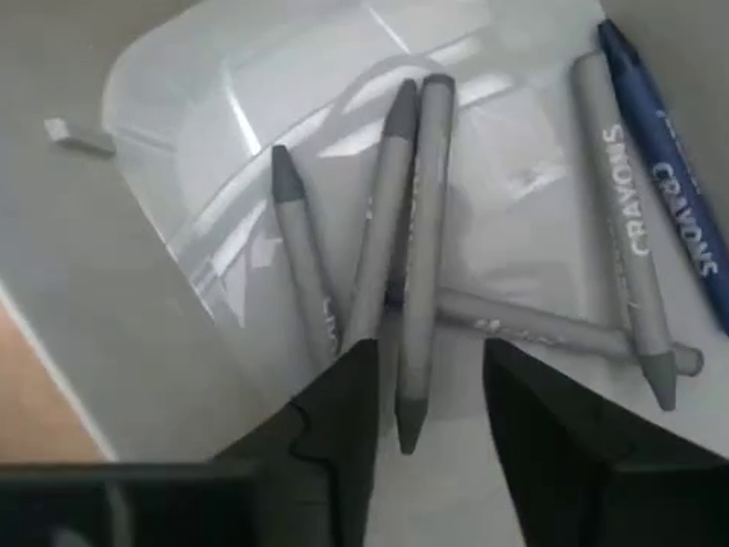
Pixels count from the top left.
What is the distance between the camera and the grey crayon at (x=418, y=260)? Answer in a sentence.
Looking through the camera, the grey crayon at (x=418, y=260) is about 110mm away.
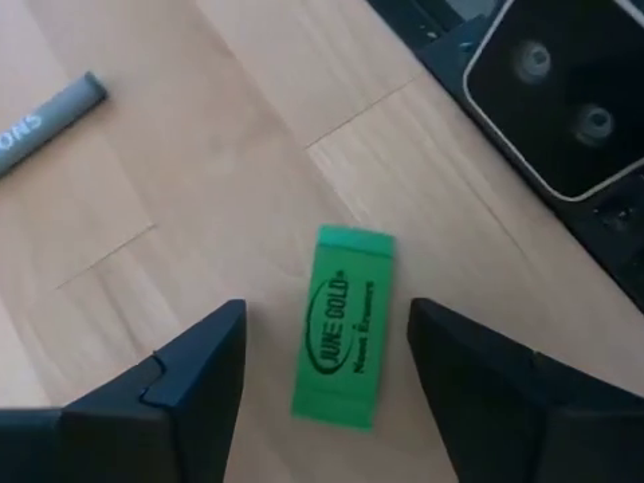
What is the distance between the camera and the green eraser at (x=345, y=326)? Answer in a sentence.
Looking through the camera, the green eraser at (x=345, y=326) is about 103mm away.
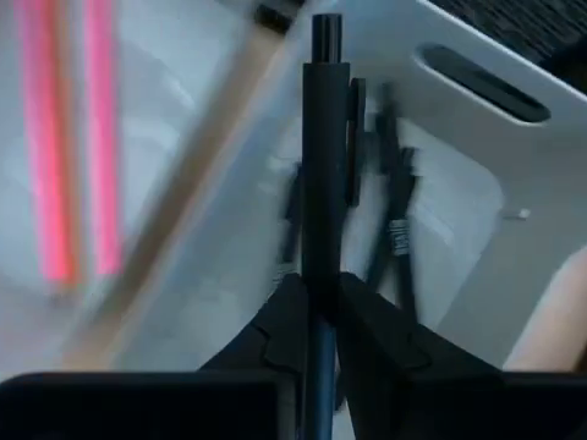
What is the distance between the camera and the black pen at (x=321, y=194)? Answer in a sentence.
Looking through the camera, the black pen at (x=321, y=194) is about 91mm away.
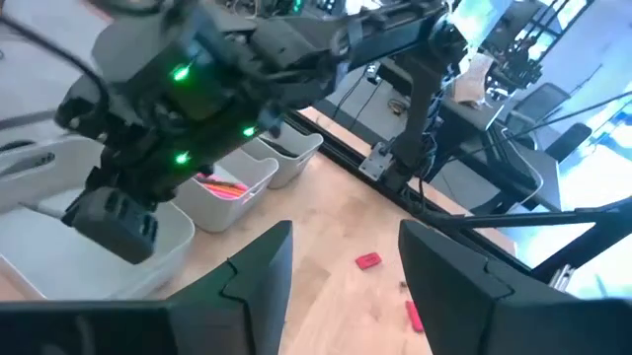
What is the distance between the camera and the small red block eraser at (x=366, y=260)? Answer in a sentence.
Looking through the camera, the small red block eraser at (x=366, y=260) is about 543mm away.
